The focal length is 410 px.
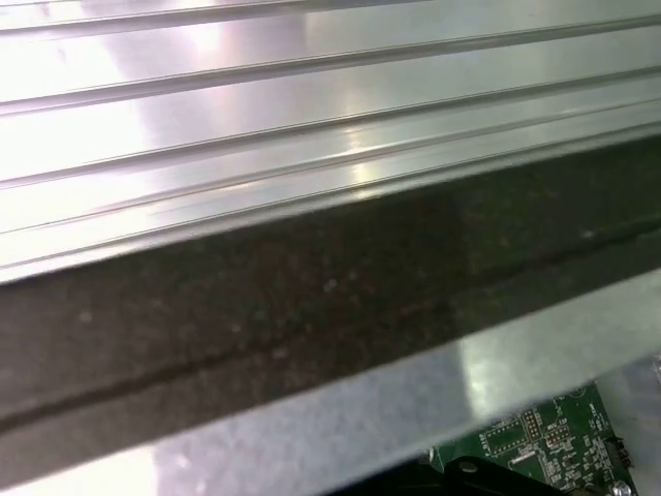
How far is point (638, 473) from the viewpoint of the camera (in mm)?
206

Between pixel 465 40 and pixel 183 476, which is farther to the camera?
pixel 465 40

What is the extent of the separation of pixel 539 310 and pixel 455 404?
0.01 metres

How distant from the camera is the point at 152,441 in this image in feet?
0.08

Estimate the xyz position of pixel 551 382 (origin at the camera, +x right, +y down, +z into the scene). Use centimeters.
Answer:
(1.7, 1.0, 3.2)

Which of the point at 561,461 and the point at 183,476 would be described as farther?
the point at 561,461

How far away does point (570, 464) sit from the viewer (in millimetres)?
186

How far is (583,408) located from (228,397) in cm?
22.1

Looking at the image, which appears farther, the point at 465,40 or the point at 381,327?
the point at 465,40

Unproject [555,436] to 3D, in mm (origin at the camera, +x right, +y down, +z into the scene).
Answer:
(105, 85, 188)

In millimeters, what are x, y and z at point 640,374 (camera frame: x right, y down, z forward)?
(169, 66, 220)

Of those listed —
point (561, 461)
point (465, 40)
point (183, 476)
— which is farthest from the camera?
point (465, 40)

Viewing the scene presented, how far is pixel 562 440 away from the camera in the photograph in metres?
0.19

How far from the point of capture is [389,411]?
1.13 inches

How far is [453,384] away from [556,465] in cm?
20.1

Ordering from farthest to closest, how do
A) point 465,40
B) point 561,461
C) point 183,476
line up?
point 465,40 → point 561,461 → point 183,476

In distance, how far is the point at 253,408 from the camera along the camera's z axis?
0.03 m

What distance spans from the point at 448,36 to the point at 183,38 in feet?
0.46

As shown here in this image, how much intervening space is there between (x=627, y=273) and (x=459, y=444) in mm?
168

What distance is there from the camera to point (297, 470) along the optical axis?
27 millimetres

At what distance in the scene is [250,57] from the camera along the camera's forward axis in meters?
0.20

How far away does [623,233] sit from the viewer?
35 mm
